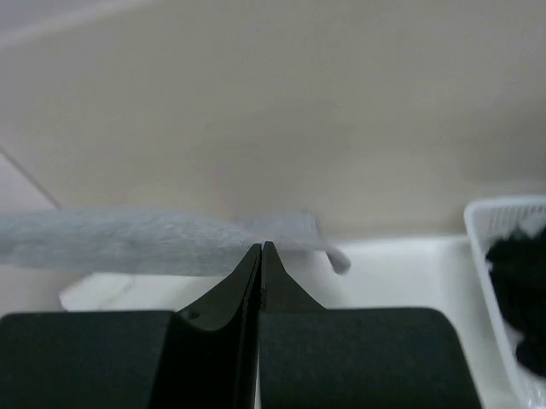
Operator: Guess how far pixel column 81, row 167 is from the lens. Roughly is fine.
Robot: around 69 centimeters
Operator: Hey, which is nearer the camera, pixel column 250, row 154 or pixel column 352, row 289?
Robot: pixel column 250, row 154
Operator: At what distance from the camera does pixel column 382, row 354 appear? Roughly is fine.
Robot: around 3 centimeters
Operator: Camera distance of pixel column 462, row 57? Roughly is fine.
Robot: around 41 centimeters
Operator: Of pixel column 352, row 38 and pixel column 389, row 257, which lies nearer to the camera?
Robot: pixel column 352, row 38
